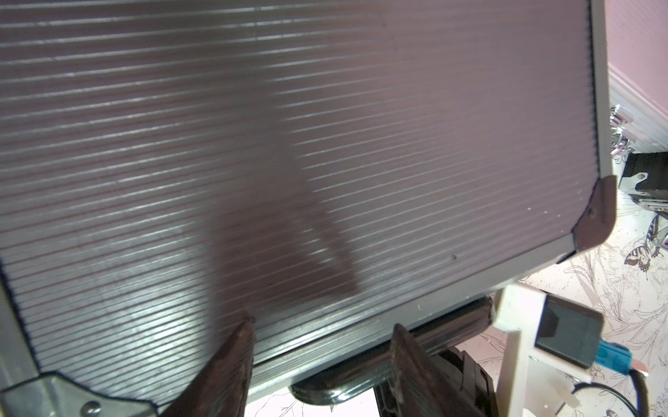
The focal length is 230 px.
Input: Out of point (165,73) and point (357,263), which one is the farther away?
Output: Point (357,263) is further away.
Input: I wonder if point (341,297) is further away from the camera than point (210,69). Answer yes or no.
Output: yes
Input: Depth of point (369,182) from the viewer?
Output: Maybe 104 mm.
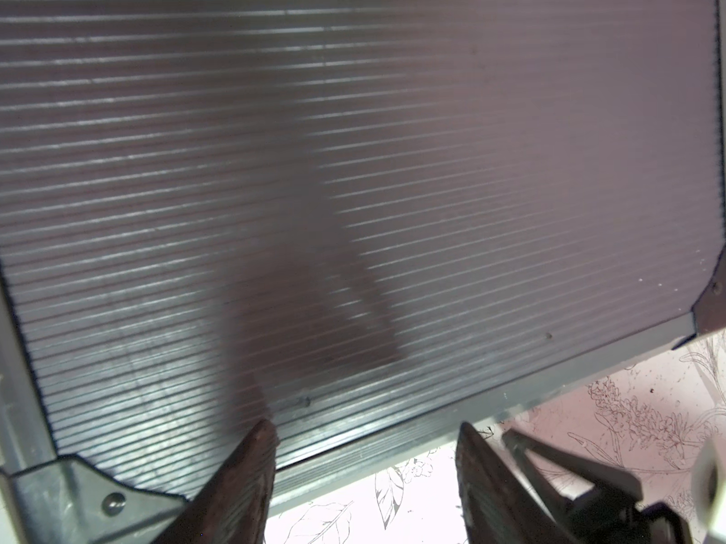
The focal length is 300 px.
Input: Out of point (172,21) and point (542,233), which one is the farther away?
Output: Point (542,233) is further away.
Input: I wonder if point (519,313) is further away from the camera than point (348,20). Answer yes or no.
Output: yes
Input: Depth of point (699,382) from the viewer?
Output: Maybe 306 mm.
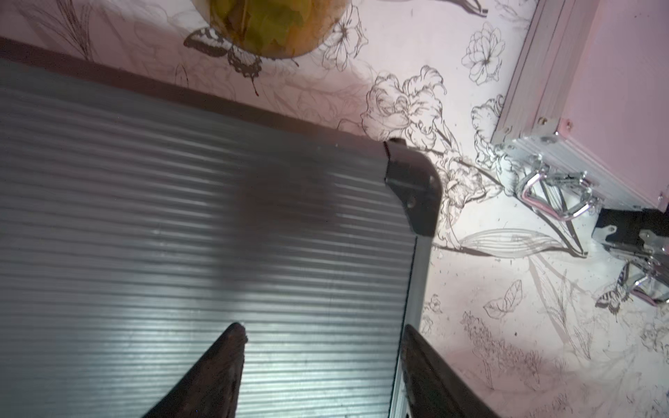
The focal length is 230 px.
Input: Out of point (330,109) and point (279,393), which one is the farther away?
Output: Point (330,109) is further away.
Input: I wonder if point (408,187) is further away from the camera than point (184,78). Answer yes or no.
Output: no
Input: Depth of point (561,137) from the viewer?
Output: Maybe 225 mm.
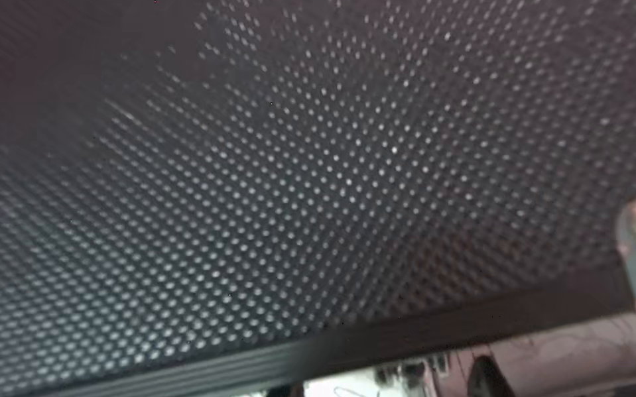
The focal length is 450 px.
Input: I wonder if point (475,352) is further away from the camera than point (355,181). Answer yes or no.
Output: yes
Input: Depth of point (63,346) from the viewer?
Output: Maybe 99 mm.
